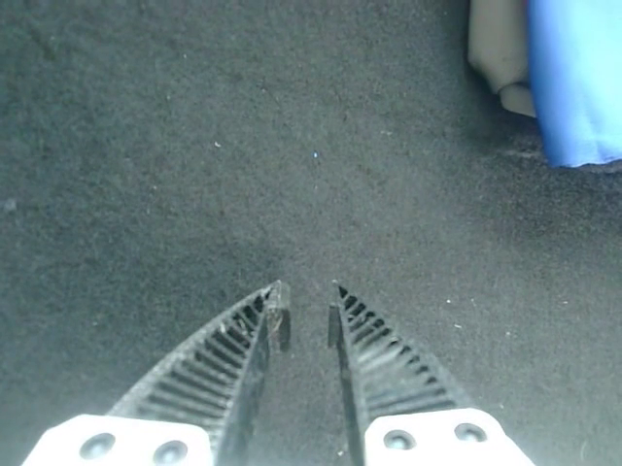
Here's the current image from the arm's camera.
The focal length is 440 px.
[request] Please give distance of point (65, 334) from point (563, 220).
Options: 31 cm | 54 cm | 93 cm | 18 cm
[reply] 18 cm
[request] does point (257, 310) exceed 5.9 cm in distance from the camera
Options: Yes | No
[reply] Yes
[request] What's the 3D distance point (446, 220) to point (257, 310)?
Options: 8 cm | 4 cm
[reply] 8 cm
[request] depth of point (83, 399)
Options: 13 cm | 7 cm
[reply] 13 cm
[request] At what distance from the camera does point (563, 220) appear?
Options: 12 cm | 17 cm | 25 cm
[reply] 17 cm
